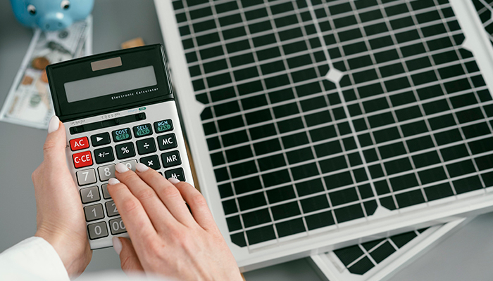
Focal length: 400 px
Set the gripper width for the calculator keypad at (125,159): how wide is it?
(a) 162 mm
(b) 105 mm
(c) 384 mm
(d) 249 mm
(b)
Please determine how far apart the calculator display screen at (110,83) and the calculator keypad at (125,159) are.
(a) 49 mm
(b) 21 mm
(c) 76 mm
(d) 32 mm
(c)
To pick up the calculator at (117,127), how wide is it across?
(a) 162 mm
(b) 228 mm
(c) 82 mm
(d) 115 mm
(d)
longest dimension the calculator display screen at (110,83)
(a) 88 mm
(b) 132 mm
(a)
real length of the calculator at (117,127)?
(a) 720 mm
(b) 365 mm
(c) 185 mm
(c)
